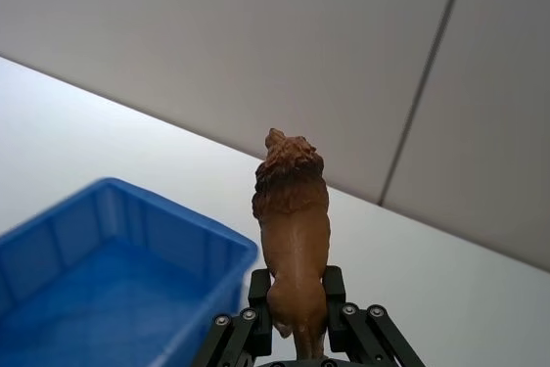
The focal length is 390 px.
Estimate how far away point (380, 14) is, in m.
0.42
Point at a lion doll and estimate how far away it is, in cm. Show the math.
Position in the image: (292, 217)
Endpoints: (262, 245), (329, 241)
Span in the image = √((329 − 262)² + (245 − 241)²) = 67 px
Actual span ≈ 2.9 cm
Distance = focal length × actual span ÷ span in the image = 390 × 2.9 ÷ 67 = 16.9 cm
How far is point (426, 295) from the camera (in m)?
0.41
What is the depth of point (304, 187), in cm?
16.4
